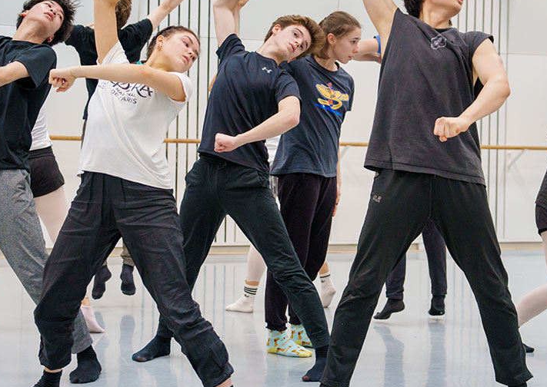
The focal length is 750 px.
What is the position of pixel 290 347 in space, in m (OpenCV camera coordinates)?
(0.07, 0.64, 3.15)

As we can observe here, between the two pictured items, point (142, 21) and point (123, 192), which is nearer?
point (123, 192)

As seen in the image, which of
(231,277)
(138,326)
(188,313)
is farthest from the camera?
(231,277)

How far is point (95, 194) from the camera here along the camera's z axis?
225 centimetres

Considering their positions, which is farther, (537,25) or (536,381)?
(537,25)

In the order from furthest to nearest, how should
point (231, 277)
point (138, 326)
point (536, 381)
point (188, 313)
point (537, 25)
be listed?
point (537, 25) → point (231, 277) → point (138, 326) → point (536, 381) → point (188, 313)

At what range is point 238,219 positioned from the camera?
275 centimetres

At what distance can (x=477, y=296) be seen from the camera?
2.39 m

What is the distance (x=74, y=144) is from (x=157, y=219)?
4.30m

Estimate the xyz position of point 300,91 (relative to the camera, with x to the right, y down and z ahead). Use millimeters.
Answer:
(119, -449, 3273)

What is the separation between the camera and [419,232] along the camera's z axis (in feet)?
7.94

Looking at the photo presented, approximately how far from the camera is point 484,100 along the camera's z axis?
2.13 meters

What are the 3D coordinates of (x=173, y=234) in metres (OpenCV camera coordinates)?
(-0.30, 0.12, 2.25)

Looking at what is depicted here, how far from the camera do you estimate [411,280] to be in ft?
18.1

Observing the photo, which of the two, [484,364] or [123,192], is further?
[484,364]

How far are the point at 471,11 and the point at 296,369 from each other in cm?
564

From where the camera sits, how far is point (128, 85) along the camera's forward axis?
7.53ft

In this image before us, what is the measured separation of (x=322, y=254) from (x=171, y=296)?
126 cm

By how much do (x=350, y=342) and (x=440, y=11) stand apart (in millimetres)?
1116

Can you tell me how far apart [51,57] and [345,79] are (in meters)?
1.33

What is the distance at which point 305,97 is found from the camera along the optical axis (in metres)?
3.27

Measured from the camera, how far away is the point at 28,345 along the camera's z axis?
10.5 feet

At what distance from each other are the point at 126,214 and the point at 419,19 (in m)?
1.15
